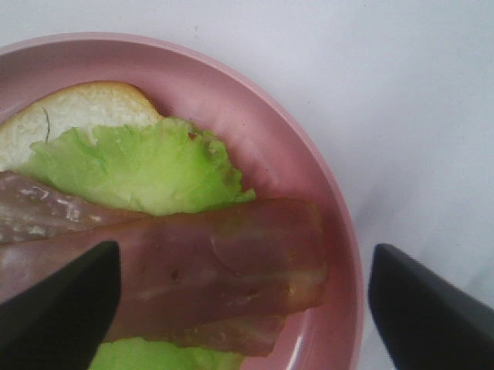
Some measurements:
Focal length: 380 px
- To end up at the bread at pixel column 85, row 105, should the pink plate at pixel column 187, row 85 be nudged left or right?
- left
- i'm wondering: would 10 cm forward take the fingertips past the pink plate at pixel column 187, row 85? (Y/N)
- Y
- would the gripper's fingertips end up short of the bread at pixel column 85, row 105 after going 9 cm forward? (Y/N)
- N
